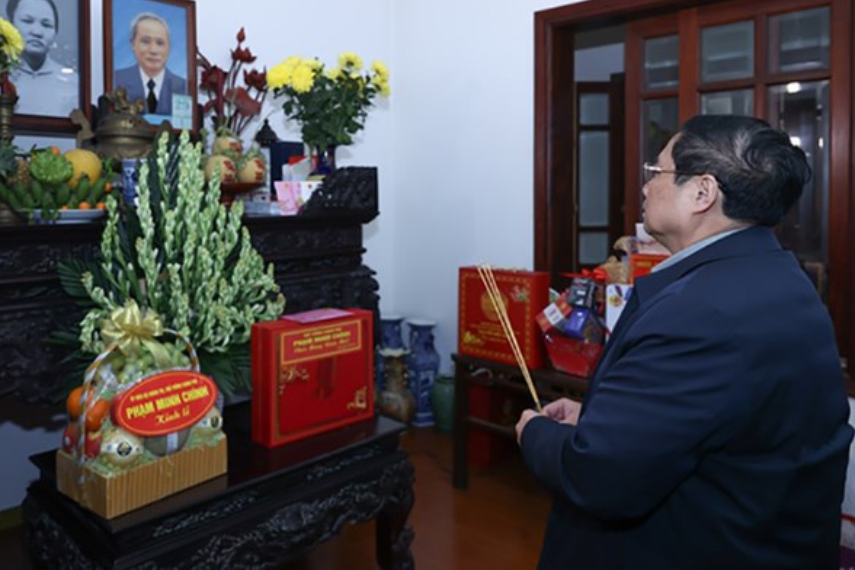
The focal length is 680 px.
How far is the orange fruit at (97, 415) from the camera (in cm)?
145.3
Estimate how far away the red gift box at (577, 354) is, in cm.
271.7
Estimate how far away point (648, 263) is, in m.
2.453
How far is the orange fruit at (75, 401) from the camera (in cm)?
153.6
